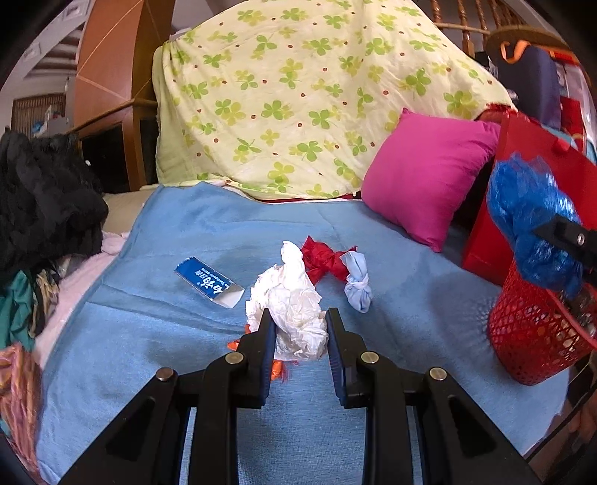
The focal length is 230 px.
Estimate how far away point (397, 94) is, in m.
0.598
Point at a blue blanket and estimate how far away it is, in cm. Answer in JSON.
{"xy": [187, 336], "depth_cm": 26.3}
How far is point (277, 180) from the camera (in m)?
0.800
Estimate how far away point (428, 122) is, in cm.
48.3
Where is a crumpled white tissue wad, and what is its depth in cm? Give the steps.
Location: (289, 302)
Edges: (245, 308), (321, 296)
Size in pixels = √((321 − 245)² + (308 − 296)²) = 77 px
Actual size ≈ 4.3 cm
Distance from the camera = focal length × actual size / size in pixels = 230 × 4.3 / 77 = 12.8 cm
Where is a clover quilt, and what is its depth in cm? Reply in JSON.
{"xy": [299, 93], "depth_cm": 79.6}
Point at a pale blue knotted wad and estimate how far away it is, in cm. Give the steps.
Location: (358, 287)
Edges: (351, 251), (361, 312)
Size in pixels = √((361 − 351)² + (312 − 251)²) = 62 px
Actual size ≈ 8.1 cm
Distance from the camera = focal length × actual size / size in pixels = 230 × 8.1 / 62 = 30.0 cm
